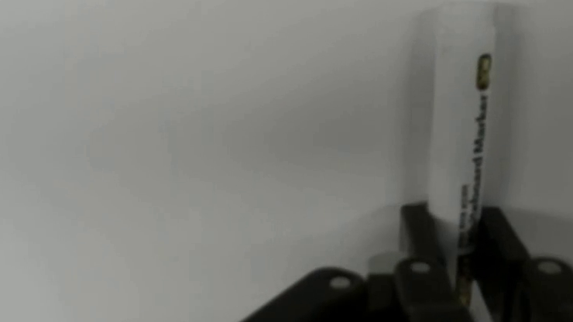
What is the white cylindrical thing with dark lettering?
A whiteboard marker
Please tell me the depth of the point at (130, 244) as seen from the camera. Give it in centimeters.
19.9 cm from the camera.
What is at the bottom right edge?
The black fingers of a gripper are at the bottom right edge.
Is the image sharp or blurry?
Blurry
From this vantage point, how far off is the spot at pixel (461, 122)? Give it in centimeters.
Close to 14.4 cm.
